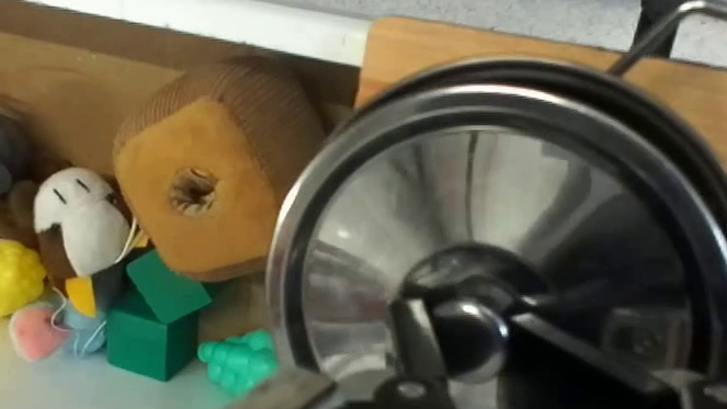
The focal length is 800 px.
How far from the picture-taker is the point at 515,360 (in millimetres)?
161

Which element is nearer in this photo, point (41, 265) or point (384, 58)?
point (384, 58)

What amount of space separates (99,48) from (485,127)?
0.220m

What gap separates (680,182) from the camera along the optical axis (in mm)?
160

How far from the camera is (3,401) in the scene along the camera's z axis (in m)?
0.307

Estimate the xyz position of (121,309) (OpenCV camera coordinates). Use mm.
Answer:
(-103, 45, 338)

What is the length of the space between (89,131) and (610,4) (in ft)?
1.668

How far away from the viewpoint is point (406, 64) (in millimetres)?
205

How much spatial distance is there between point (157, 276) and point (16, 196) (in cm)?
6.6

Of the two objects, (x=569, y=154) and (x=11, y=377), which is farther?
(x=11, y=377)

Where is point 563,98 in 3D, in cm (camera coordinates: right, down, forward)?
(4.0, -2.1, 16.4)

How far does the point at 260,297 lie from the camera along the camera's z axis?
33.6 centimetres

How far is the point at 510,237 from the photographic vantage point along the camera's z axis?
0.571 feet

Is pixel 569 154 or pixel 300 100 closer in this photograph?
pixel 569 154

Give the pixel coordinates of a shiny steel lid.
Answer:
(365, 229)

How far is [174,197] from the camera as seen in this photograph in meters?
0.277

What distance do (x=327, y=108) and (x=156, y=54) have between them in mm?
78

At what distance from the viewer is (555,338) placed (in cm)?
15.0
